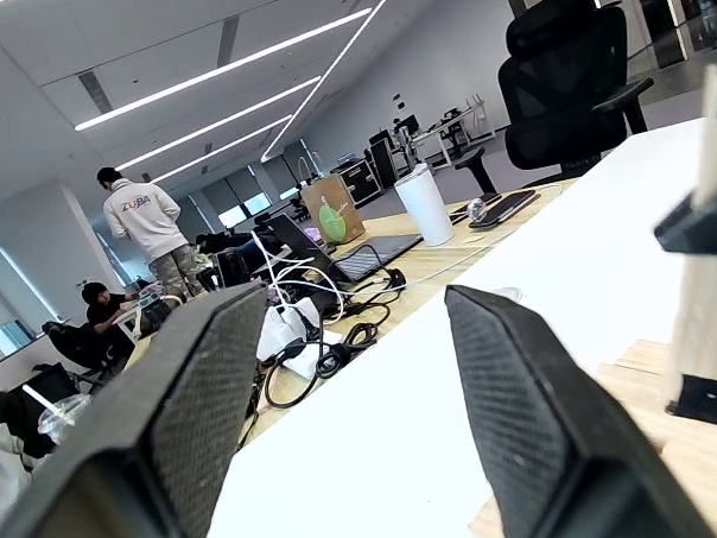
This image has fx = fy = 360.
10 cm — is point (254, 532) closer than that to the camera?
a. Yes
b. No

b.

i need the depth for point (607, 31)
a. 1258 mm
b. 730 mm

a.

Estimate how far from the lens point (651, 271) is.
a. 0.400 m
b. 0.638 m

a.

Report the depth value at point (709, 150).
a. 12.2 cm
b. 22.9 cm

a.

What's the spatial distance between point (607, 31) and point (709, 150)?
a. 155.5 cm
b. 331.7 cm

a.

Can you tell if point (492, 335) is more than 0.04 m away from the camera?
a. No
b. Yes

b.

